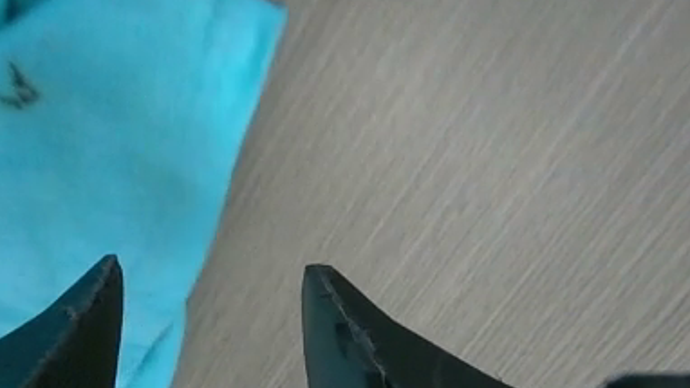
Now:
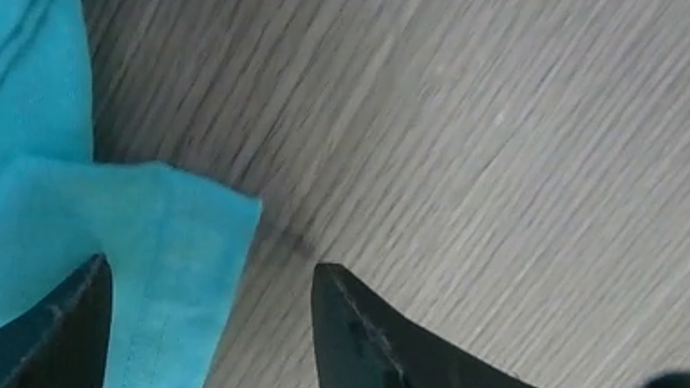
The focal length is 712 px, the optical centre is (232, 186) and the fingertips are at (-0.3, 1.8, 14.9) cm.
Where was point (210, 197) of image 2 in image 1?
[247, 5]
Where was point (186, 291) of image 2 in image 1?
[225, 83]
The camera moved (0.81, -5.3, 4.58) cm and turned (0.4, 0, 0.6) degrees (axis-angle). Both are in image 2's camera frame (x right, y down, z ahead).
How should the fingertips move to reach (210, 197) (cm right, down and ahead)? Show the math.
Match in image 1: (247, 5)
Lens distortion: small
Corrected for the turn = (247, 5) rotated by (-0.4, 0, -0.6) degrees = (245, 10)
Disparity in y = 10 − 197 = -187 px
Pixels from centre = 10 − 186 = -176 px
Depth = (focal length × move down − pixels from centre × move ahead) ÷ disparity = (712 × (-5.3) − (-176) × 4.58) ÷ (-187) = (-3773.6 − (-806.08)) ÷ (-187) = -2967.52 ÷ (-187) = 15.9 cm
Right of the camera = (x − centre x) × depth ÷ focal length = (210 − 232) × 15.9 ÷ 712 = -0.5 cm
Down from the camera = (y − centre y) × depth ÷ focal length = (197 − 186) × 15.9 ÷ 712 = 0.2 cm
From the fingertips = (right, down, depth) − fingertips = (-0.5, 0.2, 15.9) − (-0.3, 1.8, 14.9) = (-0.2, -1.6, 1.0) cm
Would the fingertips close on that exact spot? no
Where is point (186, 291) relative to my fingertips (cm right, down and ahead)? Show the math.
Match in image 1: (225, 83)
Lens distortion: small
Corrected for the turn = (225, 83) rotated by (-0.4, 0, -0.6) degrees = (224, 88)
Disparity in y = 88 − 291 = -203 px
Pixels from centre = 88 − 186 = -98 px
Depth = (focal length × move down − pixels from centre × move ahead) ÷ disparity = (712 × (-5.3) − (-98) × 4.58) ÷ (-203) = (-3773.6 − (-448.84)) ÷ (-203) = -3324.76 ÷ (-203) = 16.4 cm
Right of the camera = (x − centre x) × depth ÷ focal length = (186 − 232) × 16.4 ÷ 712 = -1.1 cm
Down from the camera = (y − centre y) × depth ÷ focal length = (291 − 186) × 16.4 ÷ 712 = 2.4 cm
From the fingertips = (right, down, depth) − fingertips = (-1.1, 2.4, 16.4) − (-0.3, 1.8, 14.9) = (-0.8, 0.6, 1.5) cm
Would the fingertips close on that exact spot? maybe
